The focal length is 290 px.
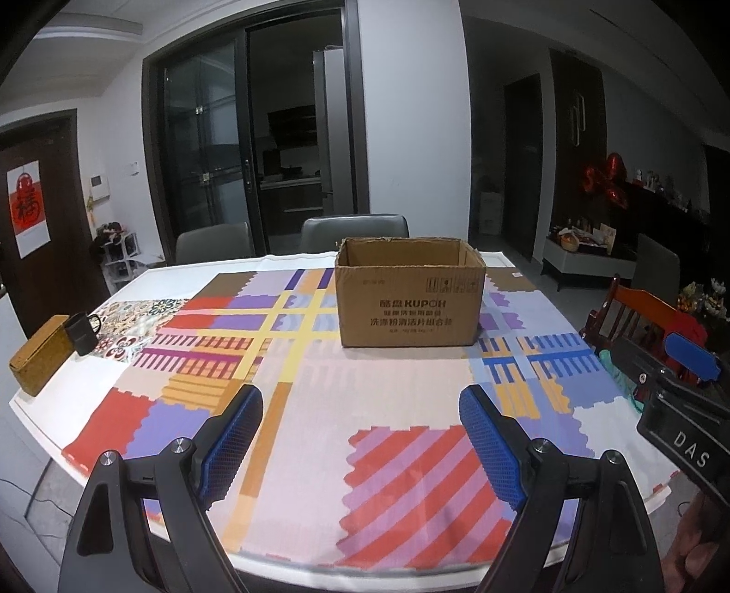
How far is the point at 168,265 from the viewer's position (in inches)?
70.51

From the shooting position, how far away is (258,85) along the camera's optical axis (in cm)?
281.4

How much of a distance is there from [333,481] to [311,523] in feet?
0.194

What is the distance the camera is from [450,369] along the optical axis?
42.4 centimetres

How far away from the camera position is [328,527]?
21.7 centimetres

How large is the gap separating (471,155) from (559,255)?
134.9 centimetres

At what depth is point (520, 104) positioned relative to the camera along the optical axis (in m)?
2.375

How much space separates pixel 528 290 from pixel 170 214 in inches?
89.18

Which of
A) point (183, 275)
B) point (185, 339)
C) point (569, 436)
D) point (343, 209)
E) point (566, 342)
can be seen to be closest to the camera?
point (569, 436)

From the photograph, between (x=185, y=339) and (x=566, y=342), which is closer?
(x=566, y=342)

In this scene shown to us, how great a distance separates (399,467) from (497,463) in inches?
9.88

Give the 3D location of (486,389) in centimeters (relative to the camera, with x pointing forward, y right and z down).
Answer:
(38.0, 18.2, 13.6)

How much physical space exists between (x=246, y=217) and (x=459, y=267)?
172.1 centimetres

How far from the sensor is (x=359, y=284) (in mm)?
423

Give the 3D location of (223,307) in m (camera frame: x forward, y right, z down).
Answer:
(0.638, -0.346, 0.024)

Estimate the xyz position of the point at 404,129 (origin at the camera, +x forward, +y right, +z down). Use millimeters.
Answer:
(1355, 217, -917)

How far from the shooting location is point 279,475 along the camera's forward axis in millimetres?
273

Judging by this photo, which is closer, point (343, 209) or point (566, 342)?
point (566, 342)

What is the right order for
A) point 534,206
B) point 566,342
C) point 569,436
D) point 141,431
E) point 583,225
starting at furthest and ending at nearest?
point 534,206
point 583,225
point 566,342
point 141,431
point 569,436

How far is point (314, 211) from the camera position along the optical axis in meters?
3.469

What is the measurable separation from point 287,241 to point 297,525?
3377 mm

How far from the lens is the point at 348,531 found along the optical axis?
21.4 cm
